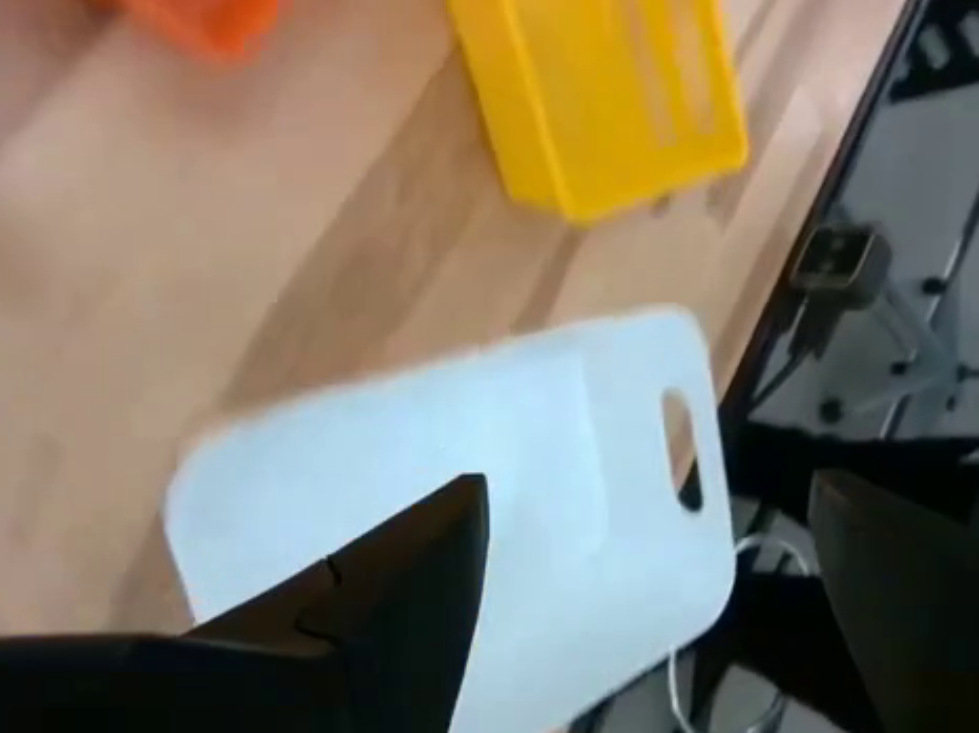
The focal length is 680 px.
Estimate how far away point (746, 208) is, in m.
0.410
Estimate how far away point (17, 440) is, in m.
0.219
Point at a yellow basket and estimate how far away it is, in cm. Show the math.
Location: (601, 72)
Edge pixels: (486, 117), (729, 66)
Span in pixels = √((729 - 486)² + (117 - 66)²) = 248 px
Actual span ≈ 11.3 cm
Depth = focal length · actual span / span in pixels = 680 · 11.3 / 248 = 31.0 cm
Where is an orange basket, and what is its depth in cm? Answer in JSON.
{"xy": [217, 30], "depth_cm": 23.5}
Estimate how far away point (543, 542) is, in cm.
34.6
